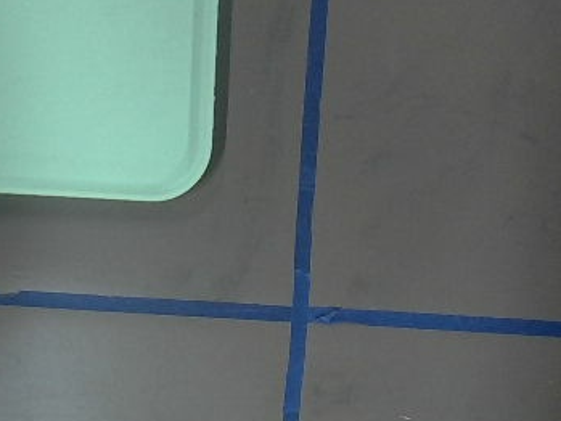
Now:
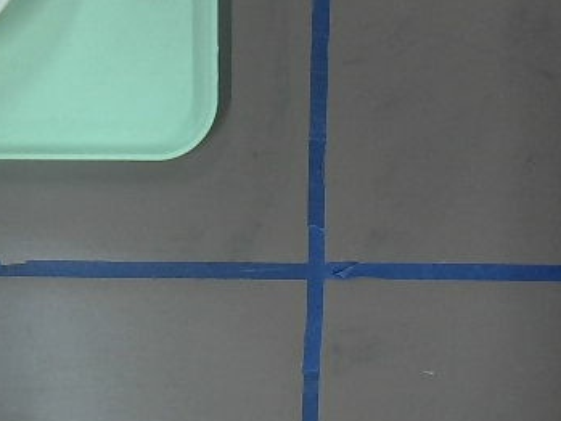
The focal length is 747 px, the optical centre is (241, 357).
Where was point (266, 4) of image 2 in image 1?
[262, 57]
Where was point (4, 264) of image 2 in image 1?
out of view
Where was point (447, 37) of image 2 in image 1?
[435, 98]
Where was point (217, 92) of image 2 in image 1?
[212, 139]
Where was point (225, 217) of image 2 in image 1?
[214, 258]
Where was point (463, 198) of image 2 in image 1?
[445, 251]
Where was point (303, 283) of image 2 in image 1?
[287, 325]
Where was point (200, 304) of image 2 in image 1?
[185, 341]
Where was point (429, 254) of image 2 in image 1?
[410, 304]
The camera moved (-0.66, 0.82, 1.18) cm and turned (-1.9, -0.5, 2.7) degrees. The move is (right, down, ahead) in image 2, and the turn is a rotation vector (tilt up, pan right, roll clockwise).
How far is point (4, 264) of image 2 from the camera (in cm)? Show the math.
In image 1: out of view, so can't triangulate
Depth by eye ≈ 44.8 cm
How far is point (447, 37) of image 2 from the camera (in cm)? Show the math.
In image 1: (435, 98)
Lens distortion: small
Corrected for the turn = (435, 98) rotated by (1.9, 0.5, -2.7) degrees = (431, 60)
Parallax in y = 60 - 37 = 23 px
Pixels from centre = 60 - 357 = -297 px
Depth = (focal length * move down - pixels from centre * move ahead) / parallax = (747 * 0.82 - (-297) * 1.18) / 23 = (612.54 - (-350.46)) / 23 = 963 / 23 = 41.9 cm
